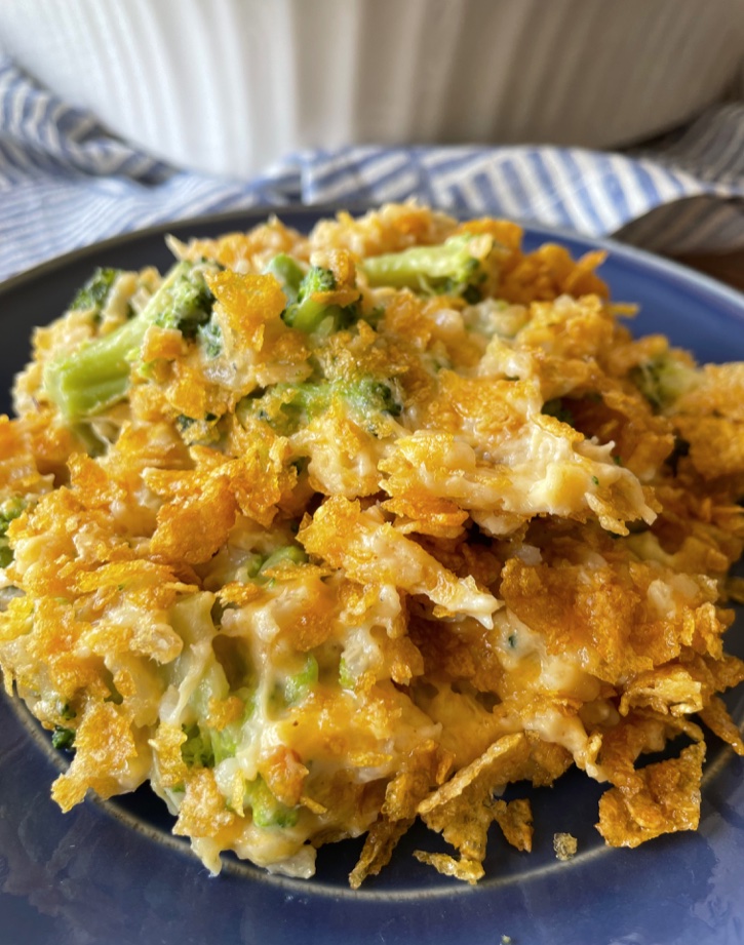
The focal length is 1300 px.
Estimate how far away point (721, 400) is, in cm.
28.9
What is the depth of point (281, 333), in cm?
25.9
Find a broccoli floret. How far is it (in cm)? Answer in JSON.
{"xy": [122, 346], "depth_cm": 27.3}
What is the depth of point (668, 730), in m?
0.248
